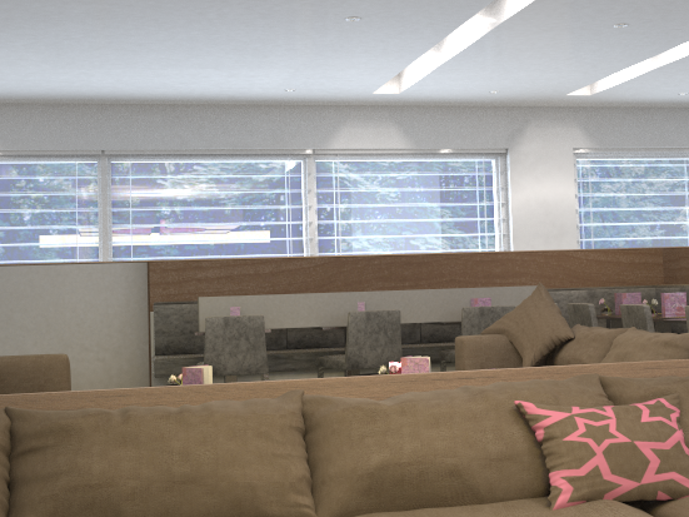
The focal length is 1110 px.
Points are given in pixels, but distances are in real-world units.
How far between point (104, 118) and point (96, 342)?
665cm

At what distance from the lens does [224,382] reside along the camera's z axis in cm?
288

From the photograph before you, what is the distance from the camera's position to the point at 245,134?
942cm

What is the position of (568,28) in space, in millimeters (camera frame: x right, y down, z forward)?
(1410, -1449, 6877)

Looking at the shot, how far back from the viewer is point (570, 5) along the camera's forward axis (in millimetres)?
6307

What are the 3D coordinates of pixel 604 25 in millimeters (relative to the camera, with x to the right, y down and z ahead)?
(1629, -1457, 6835)

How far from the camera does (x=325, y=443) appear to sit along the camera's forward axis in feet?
8.61

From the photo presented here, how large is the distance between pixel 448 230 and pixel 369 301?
704cm

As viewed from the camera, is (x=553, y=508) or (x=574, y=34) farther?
(x=574, y=34)

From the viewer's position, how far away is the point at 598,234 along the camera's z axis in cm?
1024

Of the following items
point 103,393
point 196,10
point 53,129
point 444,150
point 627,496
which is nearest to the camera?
point 627,496

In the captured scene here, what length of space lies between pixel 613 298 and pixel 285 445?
108 cm

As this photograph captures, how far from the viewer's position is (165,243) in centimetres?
942

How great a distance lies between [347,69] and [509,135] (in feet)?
7.93

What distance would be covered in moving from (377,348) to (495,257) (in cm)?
42

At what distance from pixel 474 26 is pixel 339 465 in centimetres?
508

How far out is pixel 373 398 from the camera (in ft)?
9.69

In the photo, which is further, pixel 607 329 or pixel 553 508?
pixel 607 329

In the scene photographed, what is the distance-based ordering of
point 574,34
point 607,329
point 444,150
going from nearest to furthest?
point 607,329, point 574,34, point 444,150

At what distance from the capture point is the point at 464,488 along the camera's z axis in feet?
8.54

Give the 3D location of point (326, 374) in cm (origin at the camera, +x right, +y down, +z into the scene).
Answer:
(-5, 31, 293)

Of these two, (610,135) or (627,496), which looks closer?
(627,496)

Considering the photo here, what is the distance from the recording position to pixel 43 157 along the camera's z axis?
360 inches
